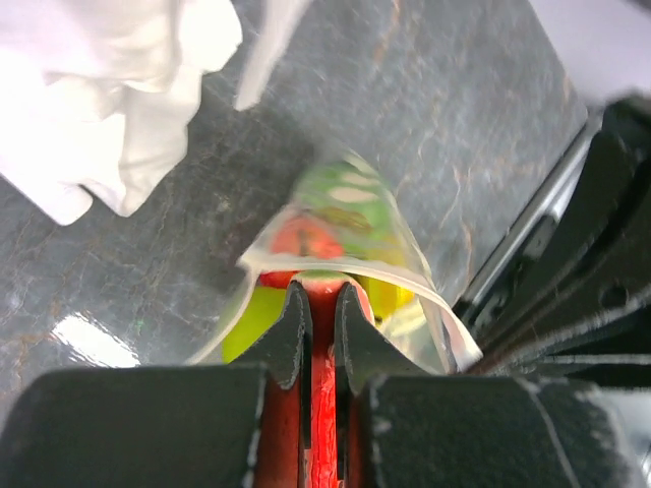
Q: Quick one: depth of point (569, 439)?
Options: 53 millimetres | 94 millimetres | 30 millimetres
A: 30 millimetres
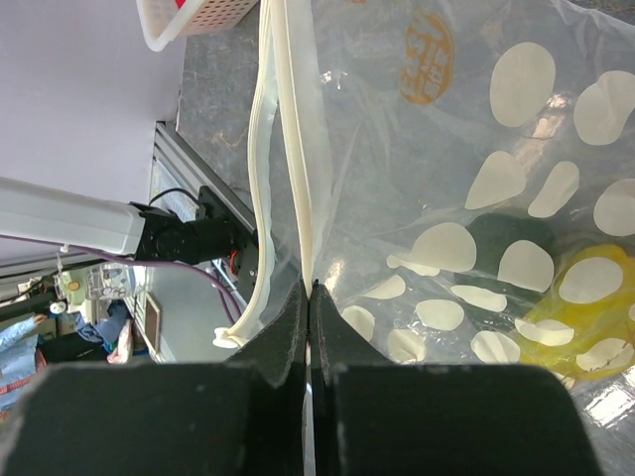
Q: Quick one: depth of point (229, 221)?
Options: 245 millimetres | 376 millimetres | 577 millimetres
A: 577 millimetres
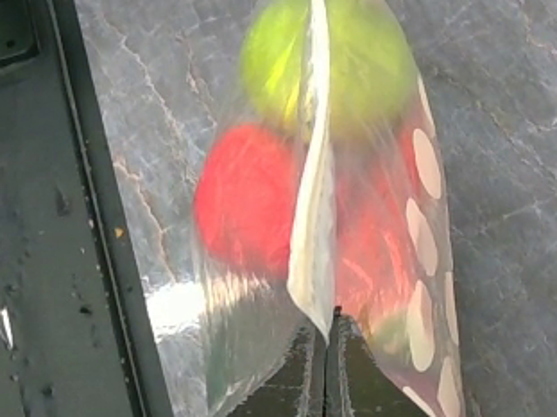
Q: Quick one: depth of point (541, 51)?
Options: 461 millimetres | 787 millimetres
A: 461 millimetres
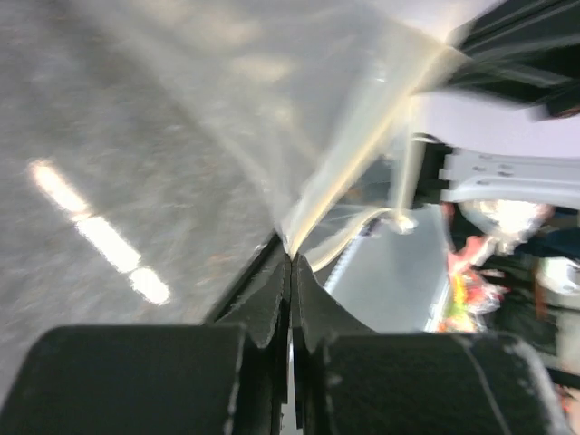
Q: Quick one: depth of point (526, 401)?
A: 30 millimetres
